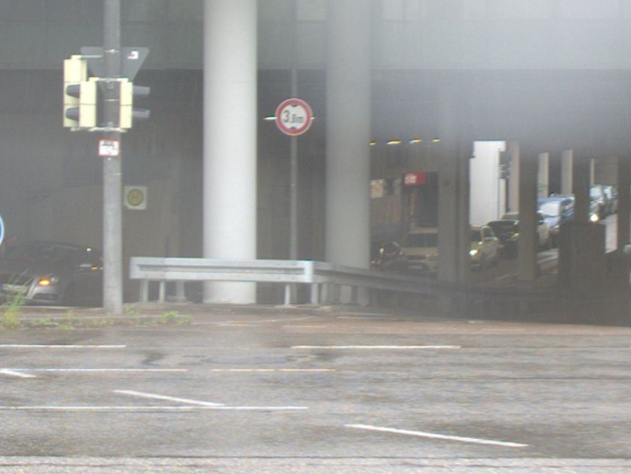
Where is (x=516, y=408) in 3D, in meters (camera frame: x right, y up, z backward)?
(1.26, -1.07, -16.25)

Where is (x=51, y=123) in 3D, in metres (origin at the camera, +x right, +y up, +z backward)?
(-5.83, 2.49, -56.92)

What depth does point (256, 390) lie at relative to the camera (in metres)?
17.4

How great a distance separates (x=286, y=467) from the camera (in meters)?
13.1

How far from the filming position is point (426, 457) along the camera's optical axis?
43.9 ft

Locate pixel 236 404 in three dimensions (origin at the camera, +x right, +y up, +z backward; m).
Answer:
(-0.50, -1.05, -16.41)

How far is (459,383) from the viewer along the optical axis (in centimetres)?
1796

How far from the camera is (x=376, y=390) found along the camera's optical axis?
687 inches

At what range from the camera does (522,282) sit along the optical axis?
5807 cm

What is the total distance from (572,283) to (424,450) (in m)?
52.3

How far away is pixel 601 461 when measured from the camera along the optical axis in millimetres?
13298

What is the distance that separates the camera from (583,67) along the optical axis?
157 ft

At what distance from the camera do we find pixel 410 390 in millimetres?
17514
